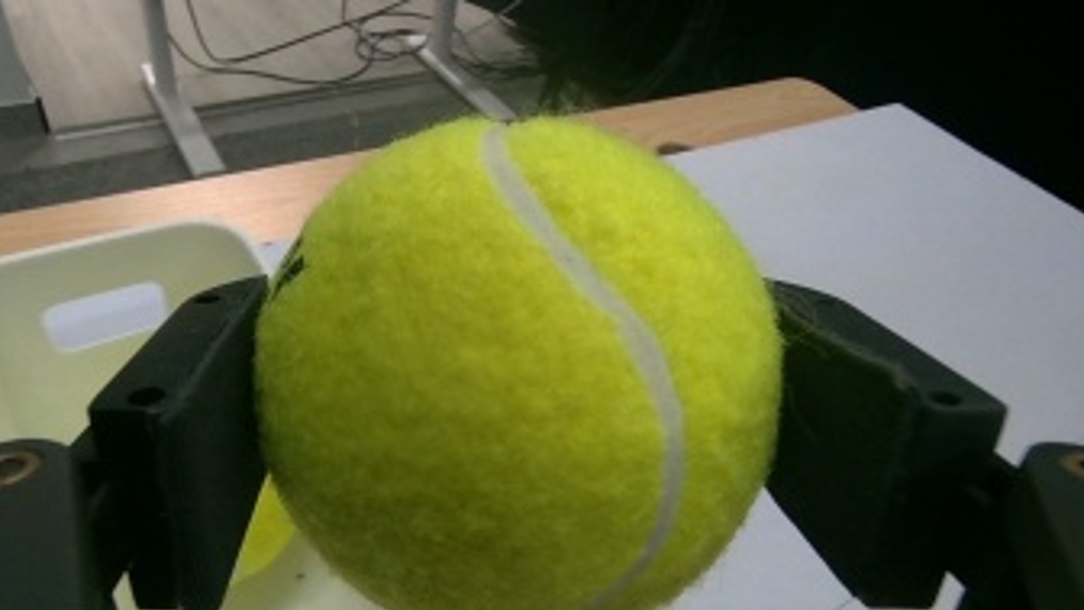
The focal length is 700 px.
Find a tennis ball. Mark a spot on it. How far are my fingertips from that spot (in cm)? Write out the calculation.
Where the fingertips would meet: at (492, 357), depth: about 10.8 cm
Tennis ball: at (521, 337), depth: about 7.3 cm
Ahead = object depth - fingertip depth = 7.3 - 10.8 = -3.5 cm
Right of the fingertips: about 0.1 cm
Down from the fingertips: about -0.1 cm
Straight-line distance = sqrt(ahead^2 + right^2 + down^2) = sqrt((-3.5)^2 + 0.1^2 + (-0.1)^2) = 3.5 cm
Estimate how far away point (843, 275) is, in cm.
44.4
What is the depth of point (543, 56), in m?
2.13
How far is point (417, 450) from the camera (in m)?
0.08
